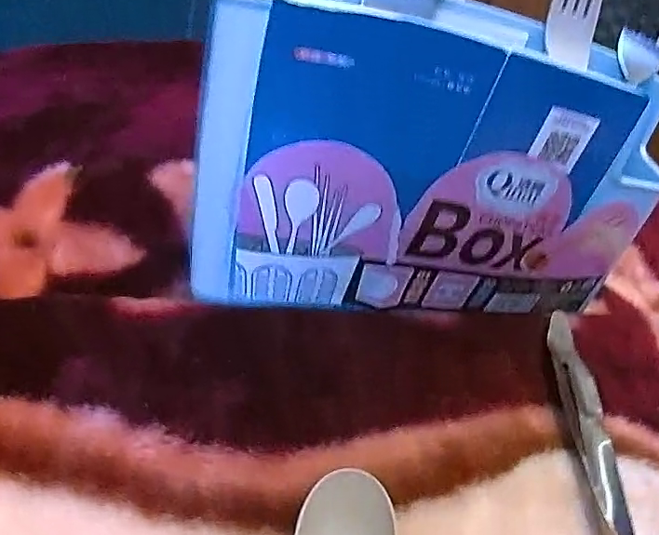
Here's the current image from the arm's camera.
Prompt: Taking depth into account, what's the distance between the surface at 231,356 and the surface at 87,528? Answer in a sentence.
Response: I'd say 7.4 cm.

Prompt: Which is farther away in this picture, the surface at 137,531 or the surface at 261,206? Answer in a sentence.
Response: It's the surface at 261,206.

Prompt: I'd like the distance from the camera to the surface at 435,82. Tell me briefly.
Response: 15.7 cm, roughly.

Prompt: Tell me the distance between the camera and the surface at 481,378. Tell me briefly.
Response: Roughly 20.0 cm from the viewpoint.

Prompt: Camera-wise, the surface at 87,528 or the surface at 231,356, which is closer? Answer in a sentence.
Response: It looks like the surface at 87,528 is nearer.

Prompt: In the actual world, the surface at 435,82 is how far from the surface at 137,531? Tell me briefly.
Response: Close to 14.6 cm.

Prompt: How far does the camera sit from the surface at 201,468? Tell me briefly.
Response: Estimated at 14.9 cm.

